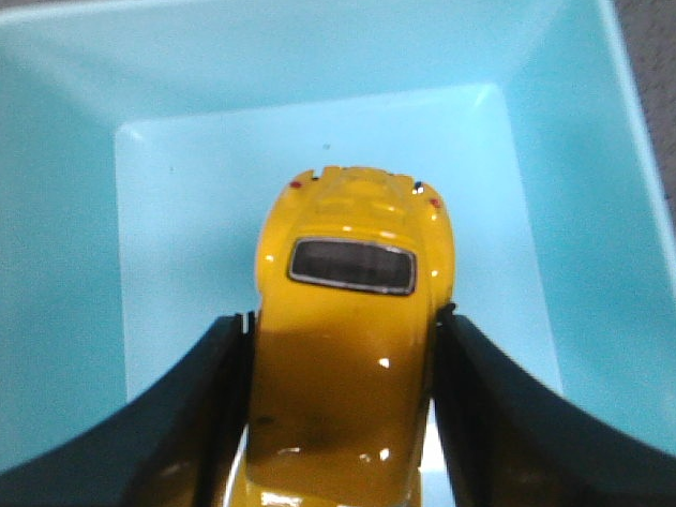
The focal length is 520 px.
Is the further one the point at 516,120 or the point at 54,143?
the point at 516,120

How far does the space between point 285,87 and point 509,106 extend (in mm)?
125

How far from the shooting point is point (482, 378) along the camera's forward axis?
0.089 meters

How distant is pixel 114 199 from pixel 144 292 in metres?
0.051

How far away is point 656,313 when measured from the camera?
0.194m

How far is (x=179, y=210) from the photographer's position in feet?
0.955

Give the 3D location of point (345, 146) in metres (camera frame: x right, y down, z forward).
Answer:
(0.004, -0.061, 0.294)

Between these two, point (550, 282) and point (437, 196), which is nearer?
point (437, 196)

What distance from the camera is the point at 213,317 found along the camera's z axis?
28.3 centimetres

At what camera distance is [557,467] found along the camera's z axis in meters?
0.064

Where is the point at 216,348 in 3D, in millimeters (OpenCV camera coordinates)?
(-23, 18, 101)

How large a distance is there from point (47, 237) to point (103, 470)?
0.597ft

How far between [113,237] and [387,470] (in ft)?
0.712

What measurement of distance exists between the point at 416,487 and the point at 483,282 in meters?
0.186

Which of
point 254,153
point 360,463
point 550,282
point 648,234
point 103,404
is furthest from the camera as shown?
point 254,153

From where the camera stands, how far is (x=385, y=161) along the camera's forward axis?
11.51 inches

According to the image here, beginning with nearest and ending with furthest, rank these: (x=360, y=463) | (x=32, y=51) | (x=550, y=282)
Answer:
(x=360, y=463) < (x=32, y=51) < (x=550, y=282)

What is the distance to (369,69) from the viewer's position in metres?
0.265

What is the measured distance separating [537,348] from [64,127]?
255 mm

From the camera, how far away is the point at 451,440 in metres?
0.106

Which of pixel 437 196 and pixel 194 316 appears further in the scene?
pixel 194 316

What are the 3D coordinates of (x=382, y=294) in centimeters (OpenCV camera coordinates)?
(0.9, 0.8, 10.7)

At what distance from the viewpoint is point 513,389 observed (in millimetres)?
85
